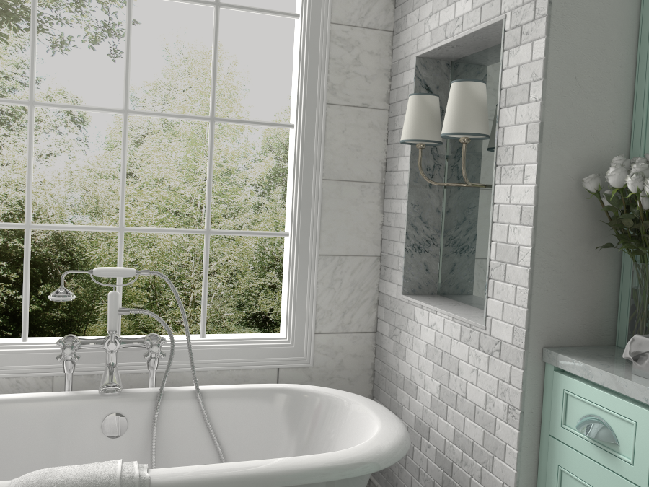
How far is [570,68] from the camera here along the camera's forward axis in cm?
205

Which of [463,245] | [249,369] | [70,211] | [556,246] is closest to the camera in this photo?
[556,246]

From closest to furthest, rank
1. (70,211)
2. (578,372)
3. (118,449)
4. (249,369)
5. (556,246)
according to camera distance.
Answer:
(578,372) < (556,246) < (118,449) < (249,369) < (70,211)

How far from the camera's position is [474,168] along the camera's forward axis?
2731 millimetres

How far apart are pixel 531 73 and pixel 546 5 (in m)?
0.21

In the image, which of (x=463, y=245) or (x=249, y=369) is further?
(x=249, y=369)

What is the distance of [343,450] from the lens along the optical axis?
7.02 feet

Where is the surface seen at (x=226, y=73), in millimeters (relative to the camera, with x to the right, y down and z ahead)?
(-1217, -2120, 7912)

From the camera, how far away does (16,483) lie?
5.77 ft

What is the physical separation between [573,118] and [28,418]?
2273 mm

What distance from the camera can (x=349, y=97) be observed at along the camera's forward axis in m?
3.09

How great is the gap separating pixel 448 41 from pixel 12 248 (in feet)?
20.7

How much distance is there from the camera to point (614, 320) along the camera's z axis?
2.18m

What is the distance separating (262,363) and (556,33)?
75.7 inches

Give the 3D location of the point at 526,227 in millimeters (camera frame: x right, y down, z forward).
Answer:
(659, -52, 2080)

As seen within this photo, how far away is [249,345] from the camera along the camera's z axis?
3.04m

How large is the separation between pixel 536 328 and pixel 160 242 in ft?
20.9

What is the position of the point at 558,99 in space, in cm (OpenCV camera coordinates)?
(75, -46, 204)

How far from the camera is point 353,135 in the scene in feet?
10.2

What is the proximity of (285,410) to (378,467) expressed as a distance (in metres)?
0.75

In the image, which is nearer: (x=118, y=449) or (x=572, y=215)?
(x=572, y=215)

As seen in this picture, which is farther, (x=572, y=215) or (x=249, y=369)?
(x=249, y=369)

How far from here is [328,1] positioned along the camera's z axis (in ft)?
9.88
